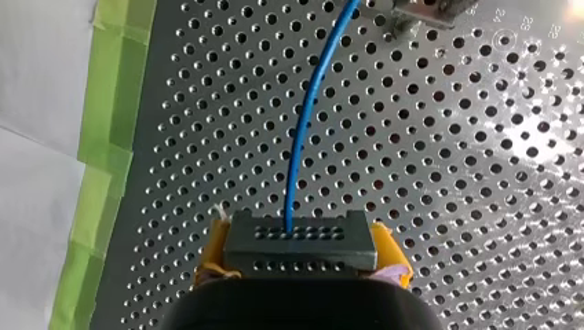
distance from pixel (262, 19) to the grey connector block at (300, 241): 25.5 centimetres
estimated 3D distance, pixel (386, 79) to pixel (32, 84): 31.0 centimetres
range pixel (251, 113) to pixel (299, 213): 9.5 centimetres
